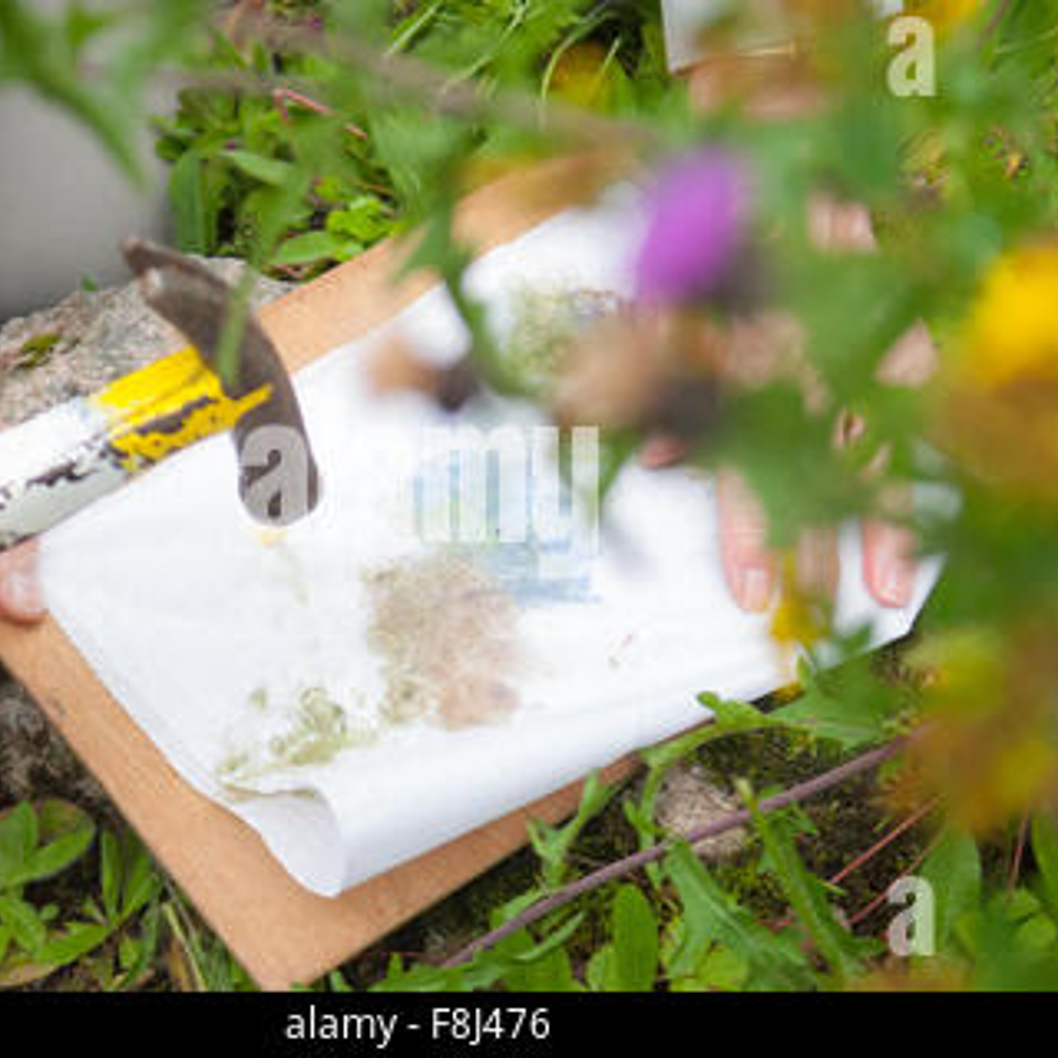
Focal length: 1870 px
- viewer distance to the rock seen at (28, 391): 0.901 meters
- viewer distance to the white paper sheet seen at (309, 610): 0.802 meters
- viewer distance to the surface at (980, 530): 0.425 meters
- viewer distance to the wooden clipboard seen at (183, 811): 0.763 meters
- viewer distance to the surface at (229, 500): 0.819 meters
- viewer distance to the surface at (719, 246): 0.447 meters
